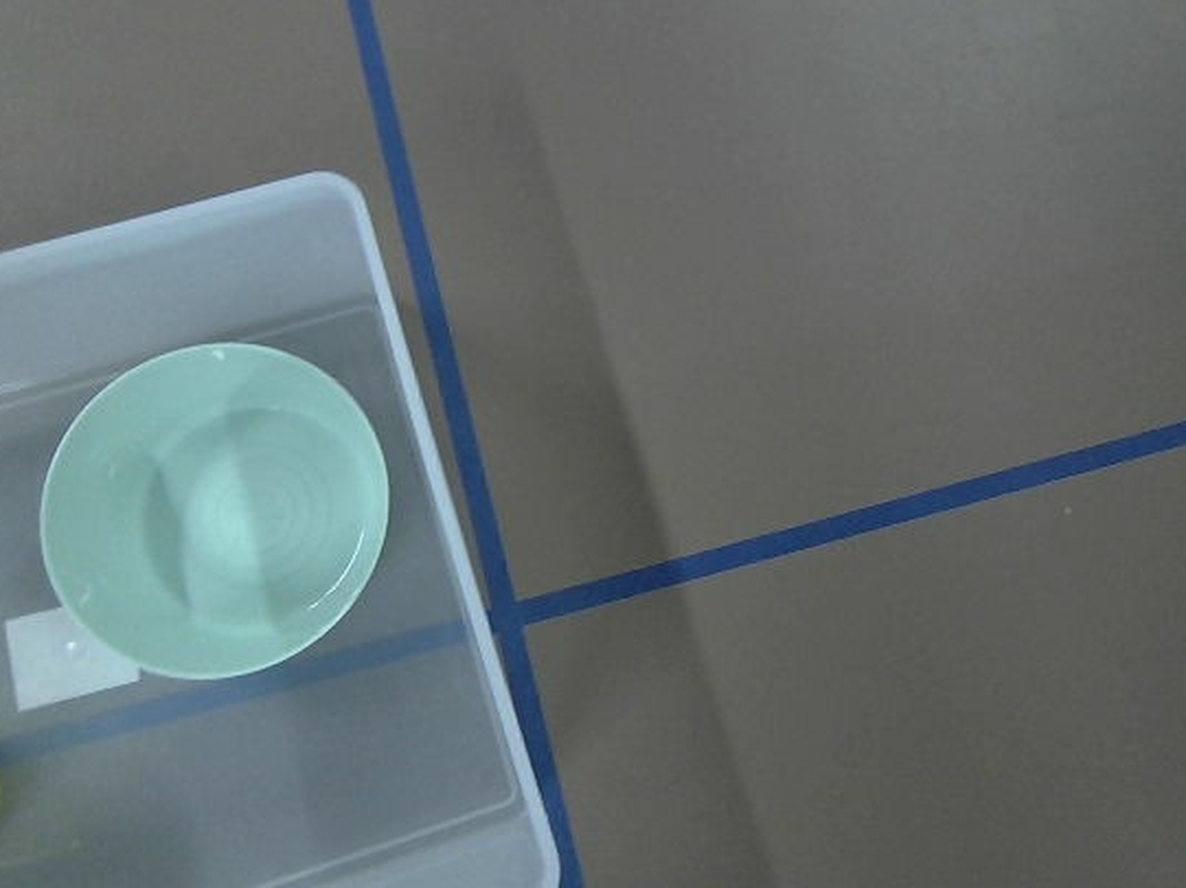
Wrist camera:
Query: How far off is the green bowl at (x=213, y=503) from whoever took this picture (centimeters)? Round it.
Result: 40 cm
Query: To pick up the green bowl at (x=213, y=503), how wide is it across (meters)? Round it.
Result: 0.12 m
